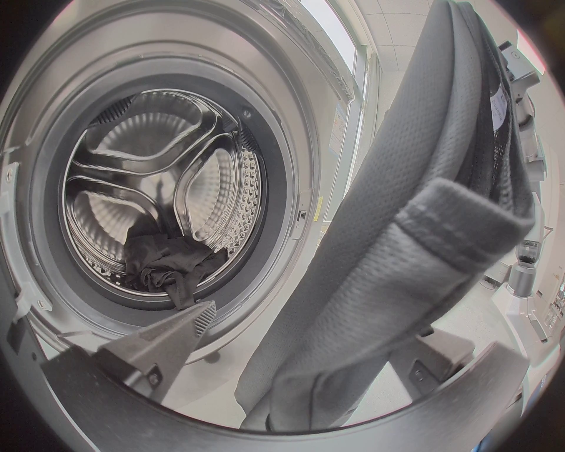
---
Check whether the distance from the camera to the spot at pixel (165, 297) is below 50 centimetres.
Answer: yes
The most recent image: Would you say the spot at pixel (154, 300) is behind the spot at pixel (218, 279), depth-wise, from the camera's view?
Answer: no
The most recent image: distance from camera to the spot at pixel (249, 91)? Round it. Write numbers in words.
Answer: thirteen centimetres
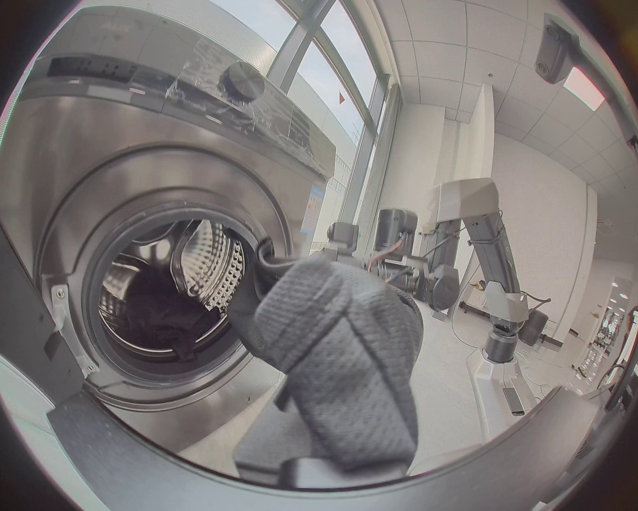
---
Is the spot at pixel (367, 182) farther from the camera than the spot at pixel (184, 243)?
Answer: yes
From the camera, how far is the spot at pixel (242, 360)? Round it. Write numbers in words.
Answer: thirty-six centimetres
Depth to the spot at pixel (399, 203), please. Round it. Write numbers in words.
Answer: two hundred twenty-two centimetres
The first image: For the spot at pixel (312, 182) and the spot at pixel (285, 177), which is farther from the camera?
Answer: the spot at pixel (312, 182)
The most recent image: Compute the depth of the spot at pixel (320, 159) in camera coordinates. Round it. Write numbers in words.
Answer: thirty-four centimetres
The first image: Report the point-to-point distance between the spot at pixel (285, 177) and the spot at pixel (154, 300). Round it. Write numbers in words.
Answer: twenty-eight centimetres
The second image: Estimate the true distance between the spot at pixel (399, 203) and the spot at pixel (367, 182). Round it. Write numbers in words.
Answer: fifty-seven centimetres
